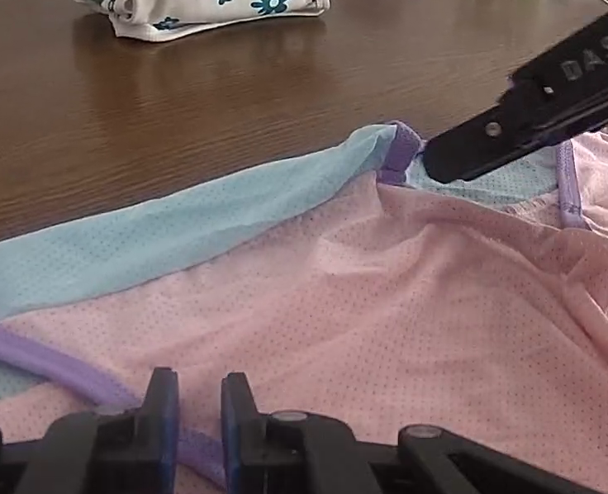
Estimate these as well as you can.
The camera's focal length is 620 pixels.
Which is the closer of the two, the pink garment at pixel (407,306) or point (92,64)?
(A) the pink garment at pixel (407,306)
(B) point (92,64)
(A)
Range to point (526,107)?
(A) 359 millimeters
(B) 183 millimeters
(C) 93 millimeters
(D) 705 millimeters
(B)
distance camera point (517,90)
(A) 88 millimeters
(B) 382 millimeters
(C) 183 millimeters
(C)
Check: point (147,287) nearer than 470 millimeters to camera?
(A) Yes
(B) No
(A)
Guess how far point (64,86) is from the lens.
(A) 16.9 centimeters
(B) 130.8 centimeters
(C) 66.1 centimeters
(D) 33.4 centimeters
(D)
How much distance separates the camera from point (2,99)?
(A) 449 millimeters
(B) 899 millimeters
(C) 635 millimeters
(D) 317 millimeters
(D)
